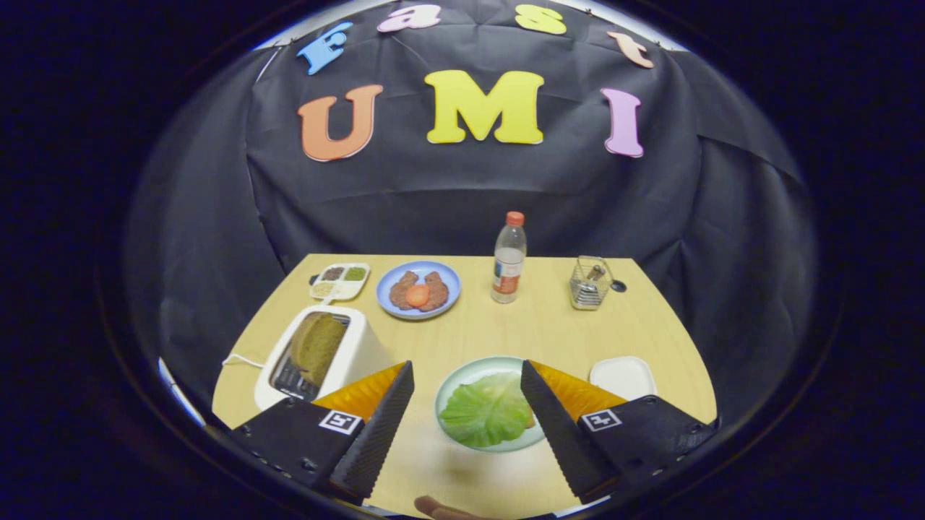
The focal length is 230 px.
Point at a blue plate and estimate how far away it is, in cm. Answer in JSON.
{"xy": [422, 268], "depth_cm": 62.7}
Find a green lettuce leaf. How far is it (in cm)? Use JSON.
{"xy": [486, 416], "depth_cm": 27.0}
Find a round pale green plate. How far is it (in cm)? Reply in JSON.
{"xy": [483, 367], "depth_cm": 36.7}
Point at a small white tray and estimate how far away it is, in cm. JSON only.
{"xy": [345, 287], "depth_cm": 54.0}
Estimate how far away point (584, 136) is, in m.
0.567
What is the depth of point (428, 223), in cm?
77.0
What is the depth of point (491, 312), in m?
0.518
